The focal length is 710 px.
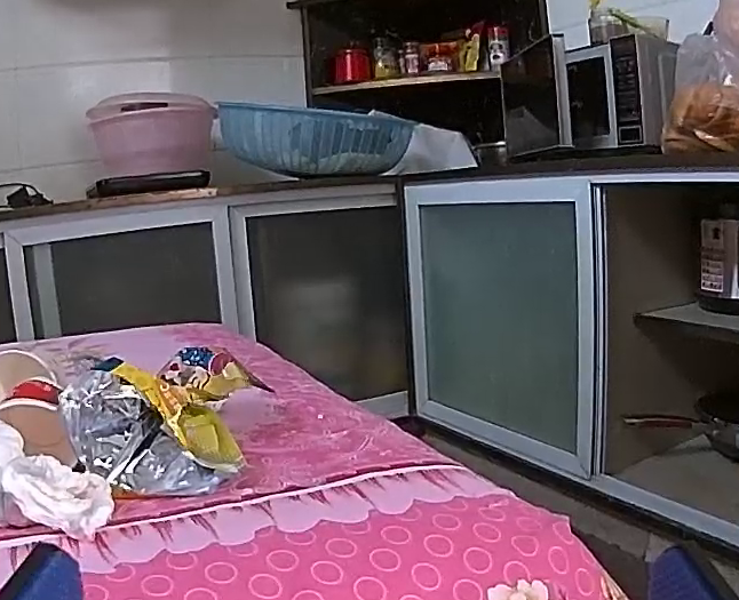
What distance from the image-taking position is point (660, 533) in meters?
1.155

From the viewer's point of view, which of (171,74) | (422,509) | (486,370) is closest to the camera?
(422,509)

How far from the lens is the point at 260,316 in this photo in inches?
64.96

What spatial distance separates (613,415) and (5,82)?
5.923ft

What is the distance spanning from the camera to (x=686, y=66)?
3.310 feet

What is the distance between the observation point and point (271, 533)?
327 millimetres

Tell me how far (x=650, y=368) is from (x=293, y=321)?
2.742ft

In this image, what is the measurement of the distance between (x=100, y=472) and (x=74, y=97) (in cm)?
179.3

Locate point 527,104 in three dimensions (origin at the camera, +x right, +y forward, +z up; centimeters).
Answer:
(36.5, 156.4, 45.7)

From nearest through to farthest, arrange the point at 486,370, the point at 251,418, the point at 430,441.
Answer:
the point at 251,418
the point at 486,370
the point at 430,441

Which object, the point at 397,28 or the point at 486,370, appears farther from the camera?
the point at 397,28

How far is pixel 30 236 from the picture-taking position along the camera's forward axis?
1345 millimetres

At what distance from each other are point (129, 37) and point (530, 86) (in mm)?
1200

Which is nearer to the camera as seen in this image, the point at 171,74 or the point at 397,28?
the point at 171,74

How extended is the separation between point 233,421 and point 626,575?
0.951m

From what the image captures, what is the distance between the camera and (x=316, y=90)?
2196 mm

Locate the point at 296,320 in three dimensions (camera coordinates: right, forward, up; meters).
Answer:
(-0.175, 1.699, -0.049)

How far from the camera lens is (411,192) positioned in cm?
171.0

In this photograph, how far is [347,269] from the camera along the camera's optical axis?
1.747 meters

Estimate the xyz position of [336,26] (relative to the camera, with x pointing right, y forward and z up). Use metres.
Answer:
(-0.108, 2.228, 0.914)

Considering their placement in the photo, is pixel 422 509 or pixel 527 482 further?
pixel 527 482

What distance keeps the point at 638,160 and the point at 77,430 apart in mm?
990

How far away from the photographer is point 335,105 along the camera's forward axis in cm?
224.2
